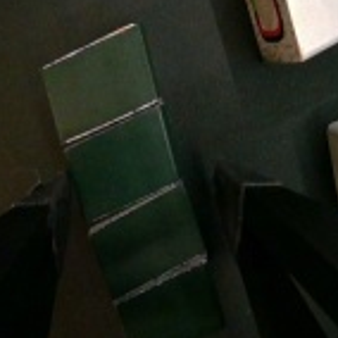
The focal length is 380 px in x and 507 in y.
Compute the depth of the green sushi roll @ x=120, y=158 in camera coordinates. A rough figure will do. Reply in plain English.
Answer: 5 inches.
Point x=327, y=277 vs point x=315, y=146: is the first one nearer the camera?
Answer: Yes
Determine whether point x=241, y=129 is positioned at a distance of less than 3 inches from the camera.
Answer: No
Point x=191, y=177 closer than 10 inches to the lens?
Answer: Yes
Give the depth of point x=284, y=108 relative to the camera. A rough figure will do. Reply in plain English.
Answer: It's about 7 inches away.
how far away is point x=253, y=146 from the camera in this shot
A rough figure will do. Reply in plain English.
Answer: Approximately 7 inches.
